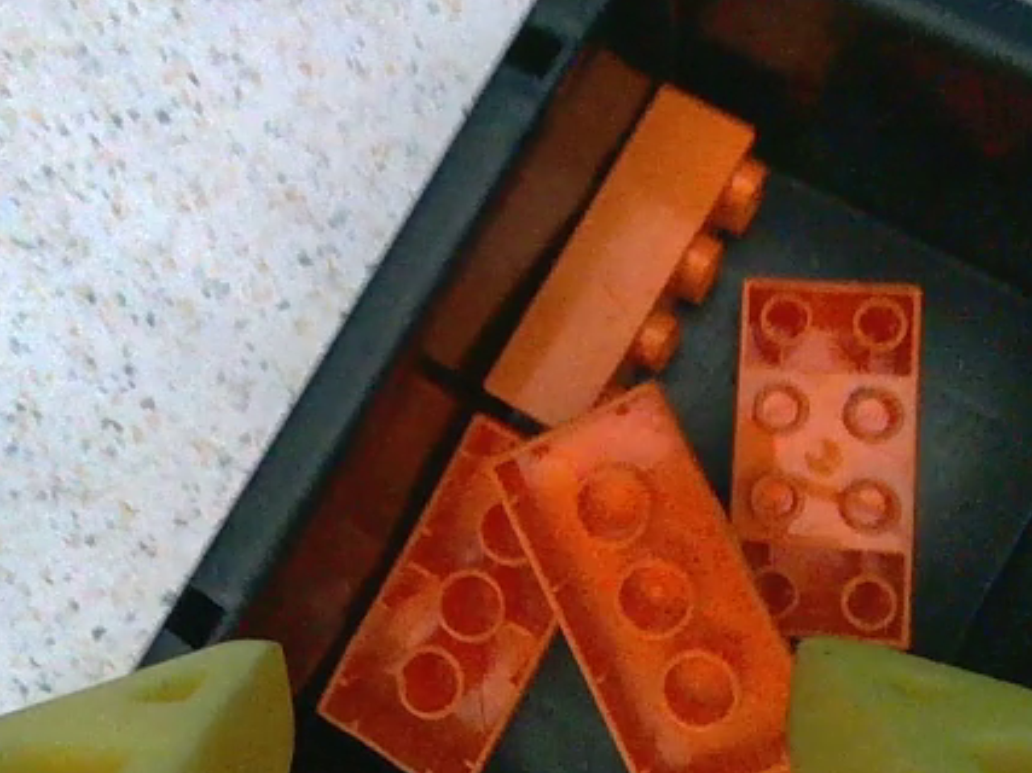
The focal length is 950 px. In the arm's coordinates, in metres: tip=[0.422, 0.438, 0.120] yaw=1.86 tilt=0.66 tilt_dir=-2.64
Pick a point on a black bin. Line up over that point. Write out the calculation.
Black bin: at (448, 257)
Spot straight below the gripper: (599, 619)
Error right in the image ≈ -0.015 m
Error up in the image ≈ 0.050 m
Image right, in the arm's axes = (cos(yaw), sin(yaw)) = (cos(1.86), sin(1.86)) = (-0.285, 0.958)
Image up, in the arm's axes = (-sin(yaw), cos(yaw)) = (-0.958, -0.285)
Move = error right · image right + error up · image up = -0.015 · (-0.285, 0.958) + 0.050 · (-0.958, -0.285) = (-0.044, -0.029) m
Goal = tip + move = (0.422, 0.438) + (-0.044, -0.029) = (0.378, 0.409) m
Distance to move = √((-0.044)² + (-0.029)²) = 0.053 m
Lined up before the move (within 0.02 m)? 0.053 ≥ 0.02, so no
